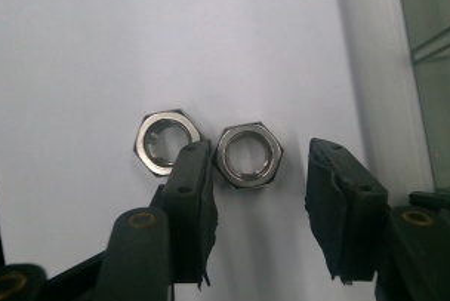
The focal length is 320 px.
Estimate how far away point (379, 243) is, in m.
0.069
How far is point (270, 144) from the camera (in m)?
0.094
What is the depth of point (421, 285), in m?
0.051
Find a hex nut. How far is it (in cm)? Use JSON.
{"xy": [243, 180], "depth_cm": 9.2}
